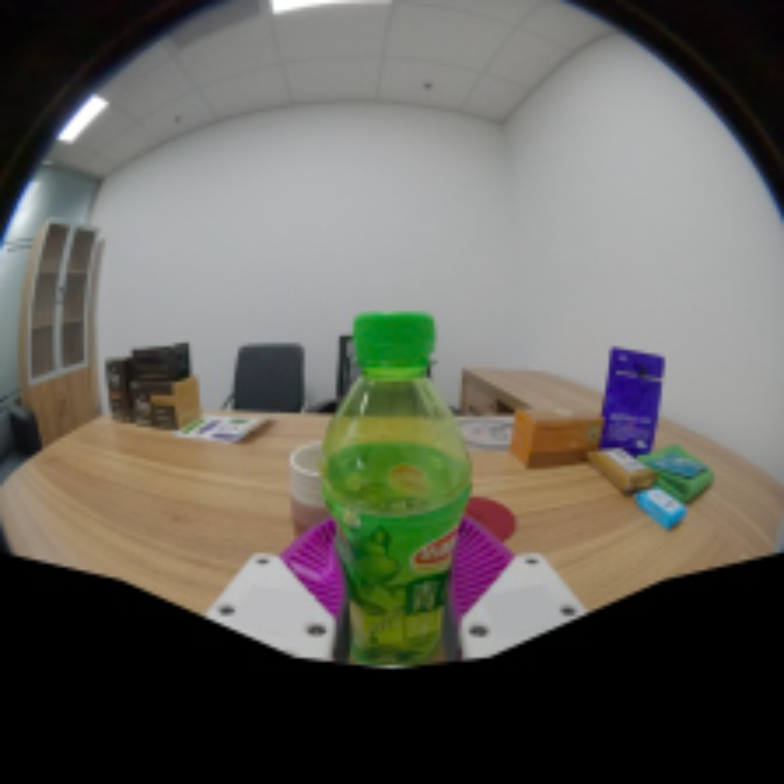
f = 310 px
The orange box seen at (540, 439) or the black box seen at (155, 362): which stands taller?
The black box is taller.
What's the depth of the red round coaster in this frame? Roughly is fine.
It's 31 cm away.
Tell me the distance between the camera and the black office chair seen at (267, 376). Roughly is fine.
140 cm from the camera.
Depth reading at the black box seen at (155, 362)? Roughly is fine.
Approximately 46 cm.
